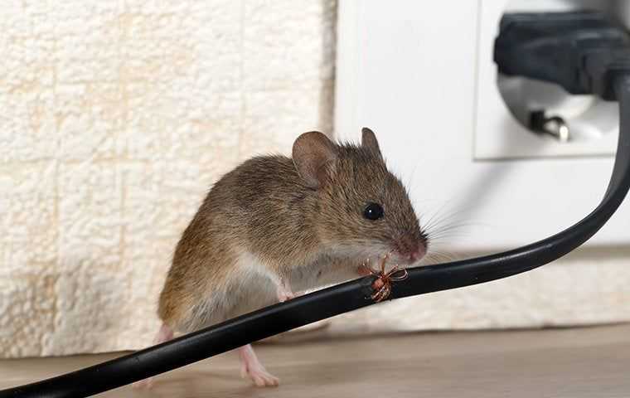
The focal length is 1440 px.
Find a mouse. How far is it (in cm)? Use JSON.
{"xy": [287, 235], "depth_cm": 29.2}
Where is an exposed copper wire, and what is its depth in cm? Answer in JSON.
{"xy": [384, 279], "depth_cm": 26.1}
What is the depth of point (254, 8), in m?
0.33
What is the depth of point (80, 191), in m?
0.33
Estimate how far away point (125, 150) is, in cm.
32.9
